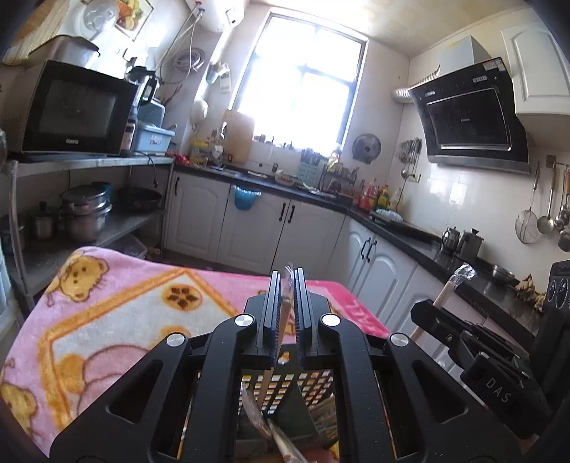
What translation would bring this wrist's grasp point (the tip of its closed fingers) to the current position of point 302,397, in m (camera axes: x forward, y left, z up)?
(0.040, -0.018, -0.136)

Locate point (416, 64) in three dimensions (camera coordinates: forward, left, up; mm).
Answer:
(1560, -1438, 1774)

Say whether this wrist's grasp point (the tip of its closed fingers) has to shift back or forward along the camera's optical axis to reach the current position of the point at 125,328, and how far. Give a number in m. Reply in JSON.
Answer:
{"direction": "forward", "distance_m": 0.137}

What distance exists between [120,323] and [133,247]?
35.23 inches

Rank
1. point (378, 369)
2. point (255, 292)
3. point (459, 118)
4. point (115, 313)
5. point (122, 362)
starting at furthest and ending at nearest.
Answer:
point (459, 118) → point (255, 292) → point (115, 313) → point (122, 362) → point (378, 369)

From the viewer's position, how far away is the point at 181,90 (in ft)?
4.43

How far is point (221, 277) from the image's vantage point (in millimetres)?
538

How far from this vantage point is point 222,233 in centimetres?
146.5

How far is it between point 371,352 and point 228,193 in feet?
4.61

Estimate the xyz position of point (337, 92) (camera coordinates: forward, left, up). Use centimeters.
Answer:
(186.9, -53.0, 135.7)

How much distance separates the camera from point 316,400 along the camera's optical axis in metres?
0.21

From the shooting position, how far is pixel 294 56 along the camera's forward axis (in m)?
1.74

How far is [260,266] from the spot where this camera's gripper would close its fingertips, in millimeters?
1469

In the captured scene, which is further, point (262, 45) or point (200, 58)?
point (262, 45)

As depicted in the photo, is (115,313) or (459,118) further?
(459,118)

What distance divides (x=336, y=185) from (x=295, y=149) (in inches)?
19.17

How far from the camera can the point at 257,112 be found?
1851 mm

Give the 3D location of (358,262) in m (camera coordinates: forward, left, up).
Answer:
(1.202, -0.423, -0.203)

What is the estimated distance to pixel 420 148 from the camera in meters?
1.53

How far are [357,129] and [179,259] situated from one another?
6.238 ft

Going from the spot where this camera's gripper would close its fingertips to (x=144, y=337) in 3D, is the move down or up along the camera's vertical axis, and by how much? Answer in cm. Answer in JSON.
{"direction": "down", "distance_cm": 14.4}

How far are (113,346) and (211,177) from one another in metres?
1.26

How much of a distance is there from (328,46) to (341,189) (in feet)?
5.32

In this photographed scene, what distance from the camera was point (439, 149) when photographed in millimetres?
1178

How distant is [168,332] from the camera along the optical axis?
0.999 ft

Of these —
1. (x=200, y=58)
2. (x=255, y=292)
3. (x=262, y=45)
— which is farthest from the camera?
(x=262, y=45)

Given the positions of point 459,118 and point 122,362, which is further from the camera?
point 459,118
